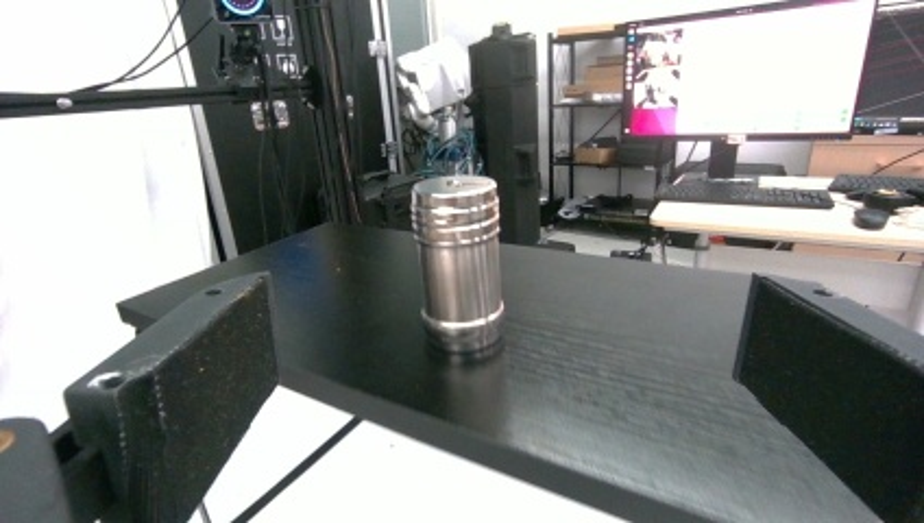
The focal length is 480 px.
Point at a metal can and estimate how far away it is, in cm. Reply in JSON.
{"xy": [454, 201], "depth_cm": 20.6}
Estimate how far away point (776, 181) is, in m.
1.434
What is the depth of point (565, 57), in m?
3.108
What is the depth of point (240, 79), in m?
1.168
